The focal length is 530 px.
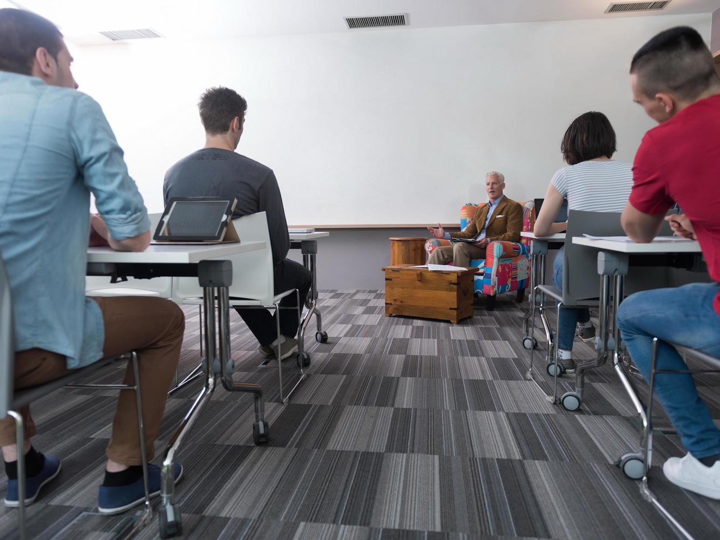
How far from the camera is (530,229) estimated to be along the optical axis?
11.3 ft

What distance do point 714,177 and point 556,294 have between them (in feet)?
3.51

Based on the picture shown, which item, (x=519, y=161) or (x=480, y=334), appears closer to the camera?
(x=480, y=334)

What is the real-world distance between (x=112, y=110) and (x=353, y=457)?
18.6 ft

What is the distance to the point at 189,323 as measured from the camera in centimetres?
403

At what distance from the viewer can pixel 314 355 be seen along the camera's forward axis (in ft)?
9.92

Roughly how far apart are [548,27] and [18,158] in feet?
18.1

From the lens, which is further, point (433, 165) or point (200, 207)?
point (433, 165)

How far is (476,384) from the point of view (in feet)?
8.07

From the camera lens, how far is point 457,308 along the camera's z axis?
3.89 m

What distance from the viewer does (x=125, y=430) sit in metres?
1.35

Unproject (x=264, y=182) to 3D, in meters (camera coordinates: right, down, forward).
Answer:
(-0.41, -0.38, 2.27)

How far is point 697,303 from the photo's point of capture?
1238mm

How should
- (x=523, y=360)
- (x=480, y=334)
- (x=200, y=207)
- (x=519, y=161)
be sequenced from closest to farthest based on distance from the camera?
(x=200, y=207) < (x=523, y=360) < (x=480, y=334) < (x=519, y=161)

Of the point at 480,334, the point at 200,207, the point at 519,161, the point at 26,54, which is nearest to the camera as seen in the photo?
the point at 26,54

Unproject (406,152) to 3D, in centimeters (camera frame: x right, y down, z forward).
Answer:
(49, -125, 560)

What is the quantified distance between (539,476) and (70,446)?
5.00ft

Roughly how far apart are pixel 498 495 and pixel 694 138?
1.00m

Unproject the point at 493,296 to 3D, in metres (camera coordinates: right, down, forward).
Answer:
(1.12, 0.22, 4.44)

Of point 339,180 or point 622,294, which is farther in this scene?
point 339,180

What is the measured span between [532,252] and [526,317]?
76 cm

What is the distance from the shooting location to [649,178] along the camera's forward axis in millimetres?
1239

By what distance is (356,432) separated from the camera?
74.7 inches
